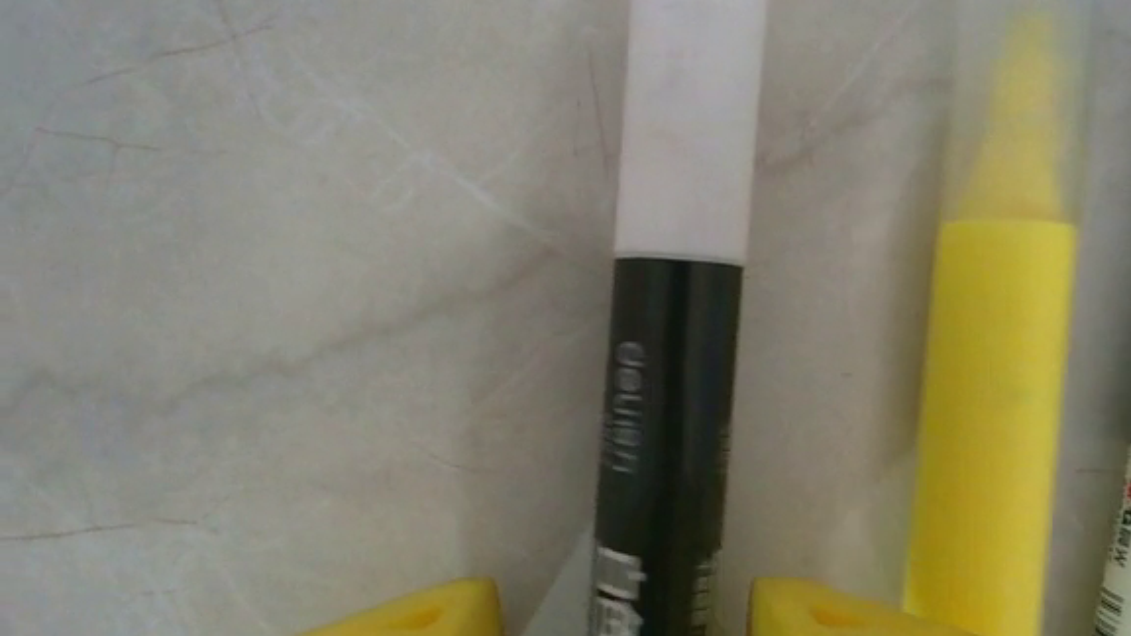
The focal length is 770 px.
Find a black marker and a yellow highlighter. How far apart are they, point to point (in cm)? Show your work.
Black marker: at (658, 505), depth ≈ 7.8 cm
Yellow highlighter: at (994, 405), depth ≈ 8.7 cm
Difference across the image ≈ 4.0 cm
Depth difference = 8.7 − 7.8 = 0.9 cm
Distance = √(difference across the image² + depth difference²) = √(4.0² + 0.9²) = 4.1 cm
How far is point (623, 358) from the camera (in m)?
0.080
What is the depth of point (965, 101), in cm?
9.8
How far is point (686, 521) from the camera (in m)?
0.078
